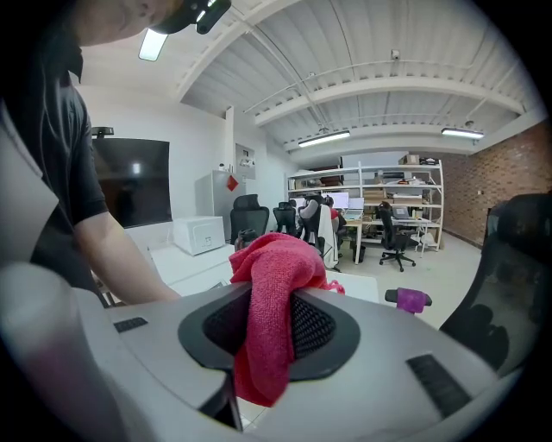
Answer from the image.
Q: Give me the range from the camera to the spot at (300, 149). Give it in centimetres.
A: 366.1 centimetres
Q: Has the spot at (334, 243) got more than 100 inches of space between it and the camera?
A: no
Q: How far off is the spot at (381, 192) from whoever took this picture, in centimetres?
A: 229.6 centimetres
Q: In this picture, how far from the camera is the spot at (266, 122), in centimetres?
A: 218.3 centimetres
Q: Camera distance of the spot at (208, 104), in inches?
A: 65.8 inches
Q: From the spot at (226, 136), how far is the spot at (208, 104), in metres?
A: 0.688 metres
